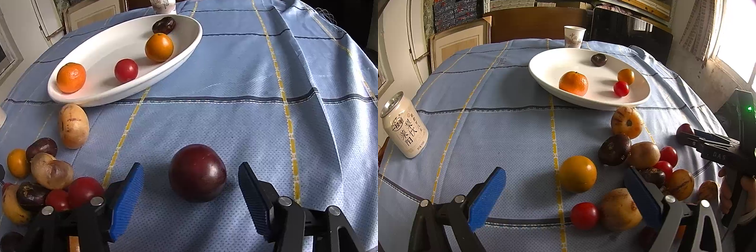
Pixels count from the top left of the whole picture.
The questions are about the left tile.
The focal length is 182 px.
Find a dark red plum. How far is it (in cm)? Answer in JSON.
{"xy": [197, 176], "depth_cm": 10.5}
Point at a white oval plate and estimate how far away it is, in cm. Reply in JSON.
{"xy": [97, 51], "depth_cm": 30.8}
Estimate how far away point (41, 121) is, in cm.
21.4
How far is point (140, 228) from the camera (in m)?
0.112
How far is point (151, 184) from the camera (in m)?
0.136
